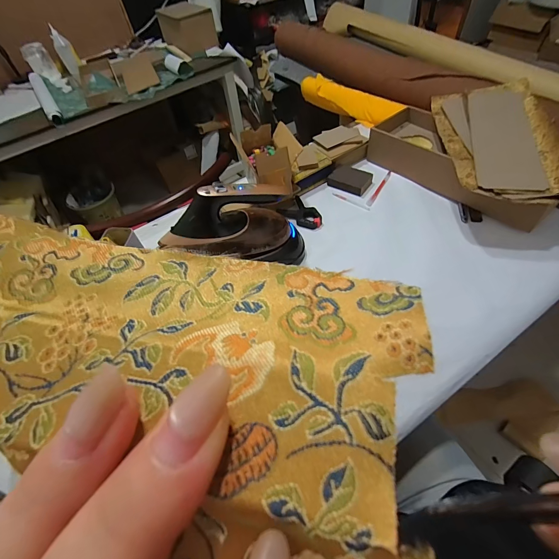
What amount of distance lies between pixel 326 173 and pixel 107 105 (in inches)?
42.28

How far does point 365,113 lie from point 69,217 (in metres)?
1.778

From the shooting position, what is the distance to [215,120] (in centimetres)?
181.0

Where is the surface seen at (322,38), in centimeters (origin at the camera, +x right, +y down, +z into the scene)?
(16.5, -93.2, 119.4)

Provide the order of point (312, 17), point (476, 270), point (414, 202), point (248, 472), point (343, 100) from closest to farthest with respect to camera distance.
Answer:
point (248, 472) → point (476, 270) → point (414, 202) → point (343, 100) → point (312, 17)

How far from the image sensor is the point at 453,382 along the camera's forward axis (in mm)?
482

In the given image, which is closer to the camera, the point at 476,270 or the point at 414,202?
the point at 476,270

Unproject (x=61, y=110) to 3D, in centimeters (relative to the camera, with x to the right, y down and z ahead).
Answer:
(-87.9, -68.1, 124.4)

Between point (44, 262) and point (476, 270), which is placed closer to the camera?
point (44, 262)

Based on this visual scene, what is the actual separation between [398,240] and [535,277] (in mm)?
257

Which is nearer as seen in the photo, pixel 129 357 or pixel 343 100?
pixel 129 357

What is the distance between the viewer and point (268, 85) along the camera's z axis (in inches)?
74.24

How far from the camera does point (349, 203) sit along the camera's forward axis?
759 mm

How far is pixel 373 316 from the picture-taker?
0.081m

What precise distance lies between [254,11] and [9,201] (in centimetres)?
172.4

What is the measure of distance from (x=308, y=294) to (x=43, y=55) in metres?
2.078

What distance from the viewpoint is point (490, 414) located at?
1066mm

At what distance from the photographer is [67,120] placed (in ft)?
4.018

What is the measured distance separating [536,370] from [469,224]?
2.713 ft

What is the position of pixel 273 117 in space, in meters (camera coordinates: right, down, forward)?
(-0.041, -1.038, 1.978)

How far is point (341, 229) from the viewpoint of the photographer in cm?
71.2

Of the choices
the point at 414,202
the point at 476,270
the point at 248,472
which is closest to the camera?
the point at 248,472

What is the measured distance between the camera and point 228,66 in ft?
4.993
